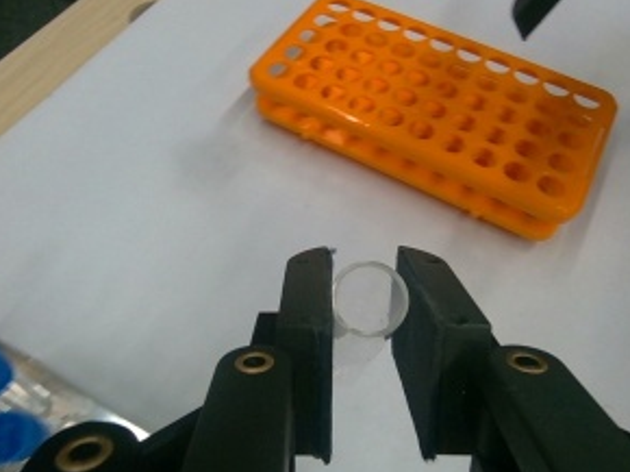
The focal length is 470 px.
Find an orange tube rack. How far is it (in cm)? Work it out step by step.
Pixel: (459, 118)
Endpoints: (270, 49), (594, 175)
Apparent size = √((594 - 270)² + (175 - 49)²) = 348 px
Real size ≈ 24.0 cm
Depth = focal length · real size / apparent size = 470 · 24.0 / 348 = 32.4 cm
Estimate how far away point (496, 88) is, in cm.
33.9
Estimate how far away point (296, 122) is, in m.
0.35
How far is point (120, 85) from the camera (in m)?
0.40
